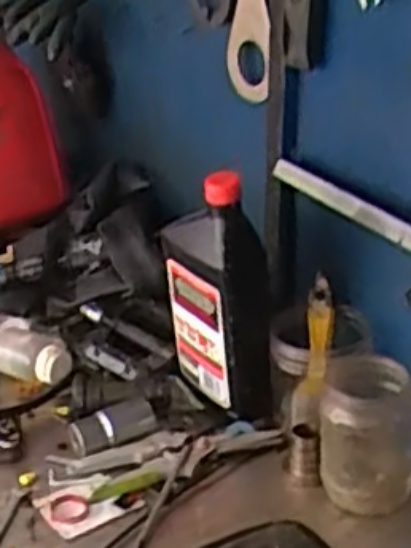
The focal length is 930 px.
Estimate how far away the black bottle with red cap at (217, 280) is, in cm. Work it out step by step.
Endpoints: (213, 171), (249, 421)
Actual size ≈ 23.9 cm
Apparent size = √((249 − 213)² + (421 − 171)²) = 253 px
Depth = focal length × actual size ÷ apparent size = 930 × 23.9 ÷ 253 = 87.9 cm
